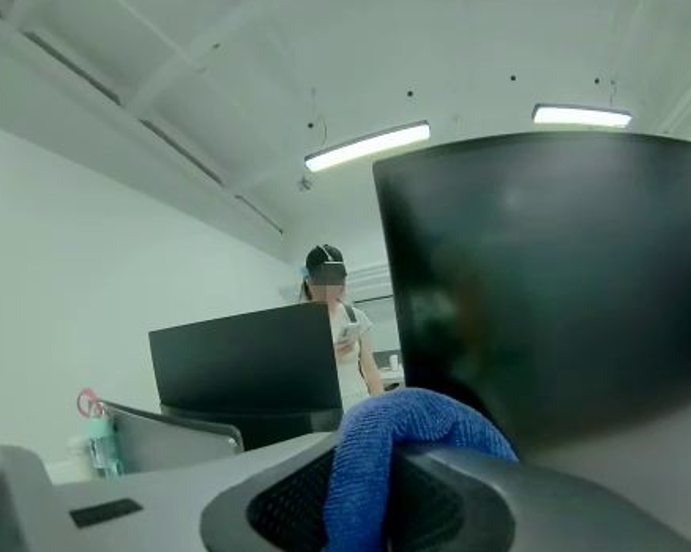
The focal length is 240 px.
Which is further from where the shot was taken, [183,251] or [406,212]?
[183,251]

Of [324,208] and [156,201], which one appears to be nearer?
[156,201]

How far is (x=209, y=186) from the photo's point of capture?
259.6 centimetres

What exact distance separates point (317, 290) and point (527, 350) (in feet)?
2.97

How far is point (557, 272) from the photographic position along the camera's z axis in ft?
0.27

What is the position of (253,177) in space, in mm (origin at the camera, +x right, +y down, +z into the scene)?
(-1080, -1180, 2726)

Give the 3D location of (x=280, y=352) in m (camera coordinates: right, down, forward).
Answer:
(-0.140, 0.158, 0.478)

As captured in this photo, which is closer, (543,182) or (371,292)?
(543,182)

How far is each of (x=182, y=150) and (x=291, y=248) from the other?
6.488 ft

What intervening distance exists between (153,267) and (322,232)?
2.31 metres

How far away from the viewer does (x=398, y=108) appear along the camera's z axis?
2.28 metres

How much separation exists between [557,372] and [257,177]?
3.13 metres

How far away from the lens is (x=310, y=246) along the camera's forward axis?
3605mm

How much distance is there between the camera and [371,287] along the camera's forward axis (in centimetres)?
329.9

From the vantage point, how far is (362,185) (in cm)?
321.9

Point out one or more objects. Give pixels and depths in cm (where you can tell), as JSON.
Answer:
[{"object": "cloth", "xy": [406, 423], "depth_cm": 7.8}, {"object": "monitor", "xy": [609, 281]}]

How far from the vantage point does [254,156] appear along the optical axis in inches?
107.64

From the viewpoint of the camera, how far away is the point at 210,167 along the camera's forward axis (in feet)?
8.60
